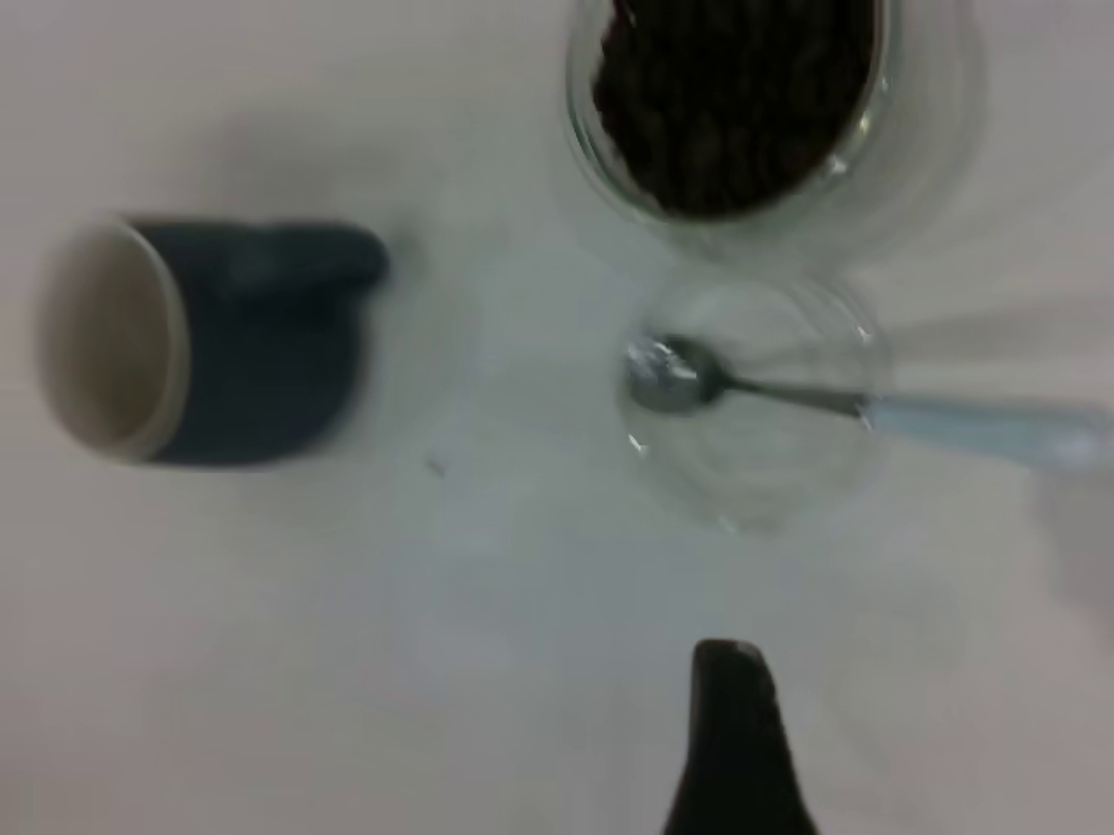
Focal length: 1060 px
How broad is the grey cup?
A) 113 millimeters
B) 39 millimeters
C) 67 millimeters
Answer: A
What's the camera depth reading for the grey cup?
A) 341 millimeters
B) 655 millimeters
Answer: A
